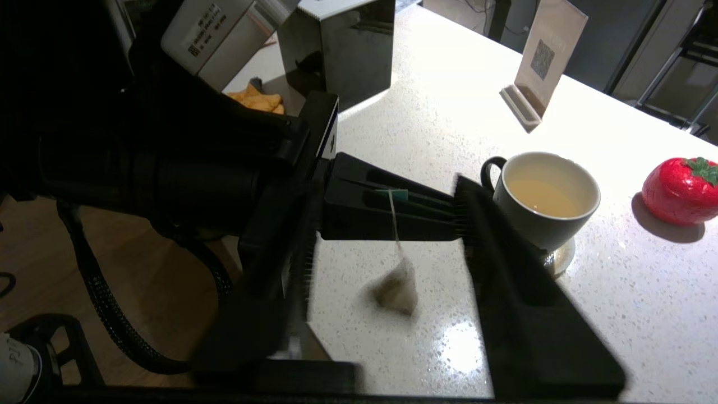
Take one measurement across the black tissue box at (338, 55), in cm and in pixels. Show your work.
Physical size ≈ 18.2 cm
Endpoints: (281, 55), (391, 55)
Size in the image = 391 - 281 = 110 px
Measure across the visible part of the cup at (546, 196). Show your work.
Physical size ≈ 9.6 cm
Endpoints: (509, 159), (579, 229)
Size in the image = √((579 - 509)² + (229 - 159)²) = 99 px
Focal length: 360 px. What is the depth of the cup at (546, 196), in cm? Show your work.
Distance from the camera = focal length · physical size / size in the image = 360 · 9.6 / 99 = 34.9 cm
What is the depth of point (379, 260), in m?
0.41
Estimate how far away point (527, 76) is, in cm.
57.5
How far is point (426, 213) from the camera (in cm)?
16.4
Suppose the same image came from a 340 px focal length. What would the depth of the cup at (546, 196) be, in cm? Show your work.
Distance from the camera = focal length · physical size / size in the image = 340 · 9.6 / 99 = 33.0 cm
